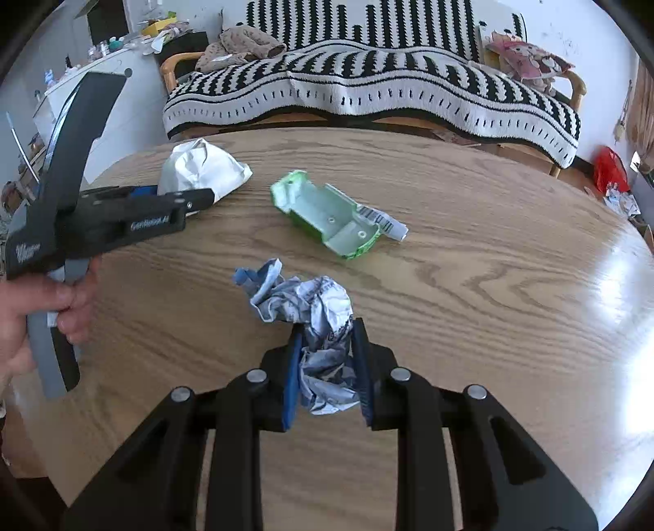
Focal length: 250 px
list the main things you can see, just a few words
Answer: gripper, crumpled wrappers, green carton, round table, patterned sofa
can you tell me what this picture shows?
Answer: a black gripper is closed around a crumpled silvery wrapper above a round wooden table, with a crushed green carton and more litter nearby and a sofa with a black and white cover behind.
Give the 3D distance separating the flattened green carton seen at (327, 217) and the bag seen at (204, 172). Answer in a sentence.
Answer: A straight line from the flattened green carton seen at (327, 217) to the bag seen at (204, 172) would be 116 mm long.
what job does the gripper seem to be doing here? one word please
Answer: grasping
distance camera point (503, 369)
Answer in a sentence.
Answer: As far as I can tell, point (503, 369) is 114 mm from the camera.
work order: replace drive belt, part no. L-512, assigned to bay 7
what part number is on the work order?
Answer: the part number is L-512.
Determine whether point (306, 393) is positioned farther from the camera than the bag seen at (204, 172). (yes/no)
Answer: No.
Ranking the flattened green carton seen at (327, 217) and point (466, 331) by distance from the camera, which comes out farther? Answer in a sentence.
Answer: Of the flattened green carton seen at (327, 217) and point (466, 331), the more distant from the viewpoint is the flattened green carton seen at (327, 217).
